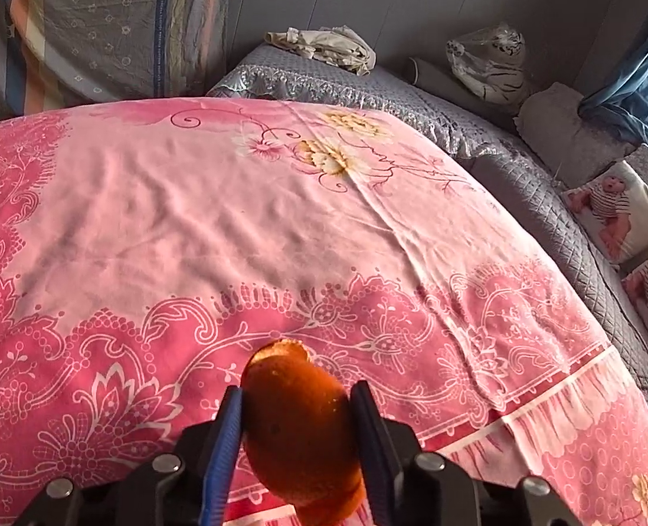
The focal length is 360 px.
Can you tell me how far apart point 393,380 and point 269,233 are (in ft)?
0.46

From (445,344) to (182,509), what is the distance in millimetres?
212

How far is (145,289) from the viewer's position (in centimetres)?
20.1

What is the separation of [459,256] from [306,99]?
1.02m

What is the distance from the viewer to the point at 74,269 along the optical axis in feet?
0.63

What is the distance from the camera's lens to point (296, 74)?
1.13 m

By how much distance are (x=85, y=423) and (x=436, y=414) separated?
0.628ft

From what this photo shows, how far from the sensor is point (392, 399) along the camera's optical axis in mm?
199

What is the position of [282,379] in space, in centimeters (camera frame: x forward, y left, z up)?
(11.3, 1.3, -3.8)

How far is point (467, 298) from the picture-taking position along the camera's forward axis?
0.29m

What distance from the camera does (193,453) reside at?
0.253 ft

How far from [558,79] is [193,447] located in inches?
105.76

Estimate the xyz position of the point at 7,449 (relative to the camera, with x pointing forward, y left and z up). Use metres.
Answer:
(0.103, 0.147, -0.082)

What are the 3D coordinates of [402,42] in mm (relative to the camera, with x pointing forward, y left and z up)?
(1825, -481, 1314)

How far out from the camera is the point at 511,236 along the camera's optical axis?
38.8 cm

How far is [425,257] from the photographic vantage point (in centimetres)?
30.8

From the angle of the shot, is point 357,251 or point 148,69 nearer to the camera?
point 357,251

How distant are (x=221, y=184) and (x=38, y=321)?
19.0 centimetres

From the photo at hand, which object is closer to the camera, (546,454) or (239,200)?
(546,454)

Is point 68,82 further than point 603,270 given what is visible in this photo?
Yes

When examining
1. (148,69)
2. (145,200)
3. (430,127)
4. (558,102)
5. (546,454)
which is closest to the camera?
(546,454)

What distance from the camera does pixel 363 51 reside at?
4.803 ft

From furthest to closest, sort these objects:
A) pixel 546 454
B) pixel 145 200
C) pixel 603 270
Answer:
pixel 603 270 > pixel 145 200 > pixel 546 454
